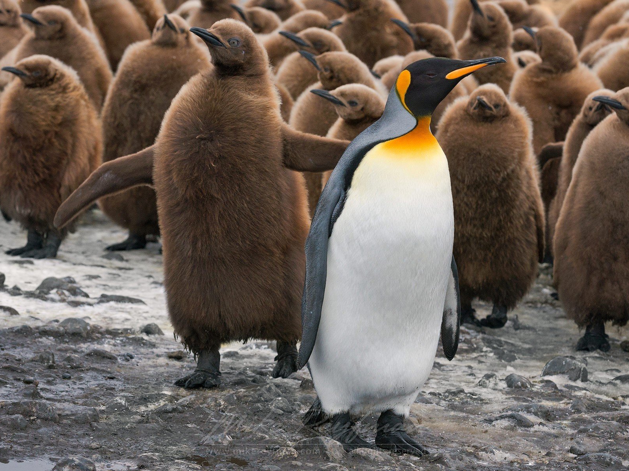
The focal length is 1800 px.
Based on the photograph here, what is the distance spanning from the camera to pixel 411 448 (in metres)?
6.01

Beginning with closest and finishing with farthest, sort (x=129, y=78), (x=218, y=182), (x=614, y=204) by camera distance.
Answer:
1. (x=218, y=182)
2. (x=614, y=204)
3. (x=129, y=78)

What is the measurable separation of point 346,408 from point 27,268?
4.95 metres

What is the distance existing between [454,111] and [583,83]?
2812 millimetres

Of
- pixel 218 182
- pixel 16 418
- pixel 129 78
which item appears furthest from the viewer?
pixel 129 78

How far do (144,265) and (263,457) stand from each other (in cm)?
615

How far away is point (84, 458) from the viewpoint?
5.30m

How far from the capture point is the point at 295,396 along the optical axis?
7109 mm

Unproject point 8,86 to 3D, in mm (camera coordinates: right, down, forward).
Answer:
(-2053, -998, 12089)

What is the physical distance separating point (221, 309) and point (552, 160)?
600cm

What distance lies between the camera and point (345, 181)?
6.23 meters

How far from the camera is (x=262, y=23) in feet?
64.5

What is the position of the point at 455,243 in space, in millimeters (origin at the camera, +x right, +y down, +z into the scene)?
(798, 44, 10233)

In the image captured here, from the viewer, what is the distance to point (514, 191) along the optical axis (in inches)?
395

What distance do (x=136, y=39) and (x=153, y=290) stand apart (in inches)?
316

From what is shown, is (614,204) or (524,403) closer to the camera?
(524,403)

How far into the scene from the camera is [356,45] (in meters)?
17.5

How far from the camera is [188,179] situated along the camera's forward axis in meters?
7.09

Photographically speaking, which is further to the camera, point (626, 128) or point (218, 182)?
point (626, 128)

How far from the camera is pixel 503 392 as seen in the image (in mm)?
7616

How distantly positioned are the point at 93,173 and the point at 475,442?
2.12 metres

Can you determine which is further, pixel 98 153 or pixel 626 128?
pixel 98 153

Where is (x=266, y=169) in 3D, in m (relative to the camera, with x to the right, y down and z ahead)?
(-0.19, -0.26, 7.18)
